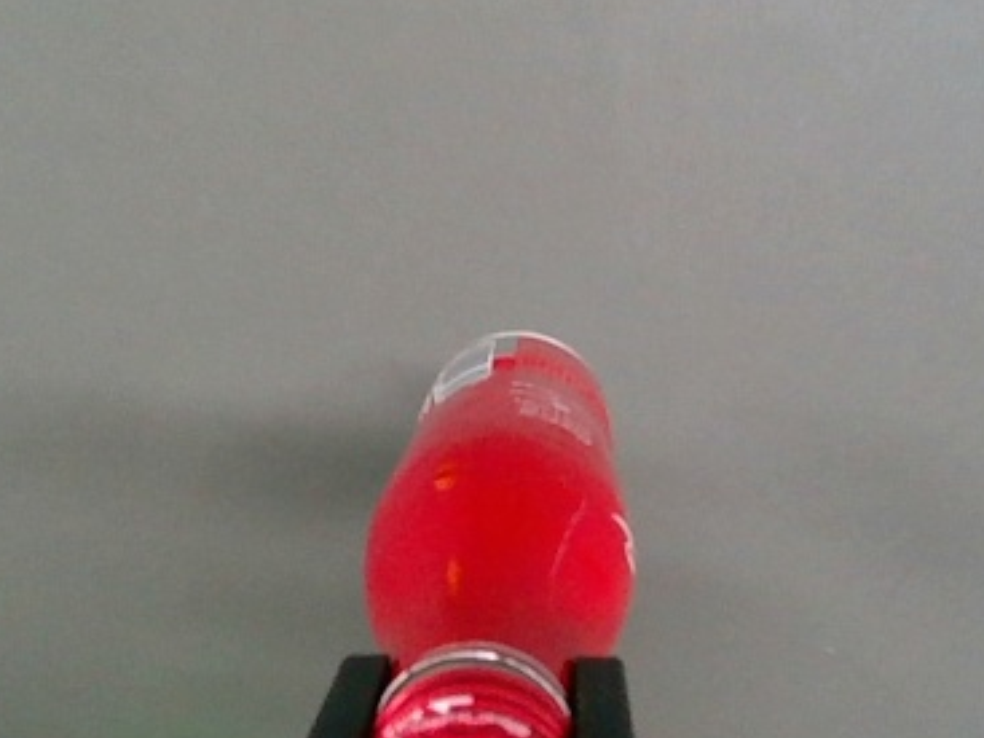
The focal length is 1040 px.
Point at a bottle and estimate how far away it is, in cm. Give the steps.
Pixel: (500, 554)
Edges: (373, 625), (620, 627)
Span in the image = √((620 − 373)² + (627 − 625)²) = 247 px
Real span ≈ 4.0 cm
Depth = focal length × real span / span in the image = 1040 × 4.0 / 247 = 16.8 cm
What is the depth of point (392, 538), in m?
0.172
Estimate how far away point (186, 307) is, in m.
0.438
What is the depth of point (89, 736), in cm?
49.0
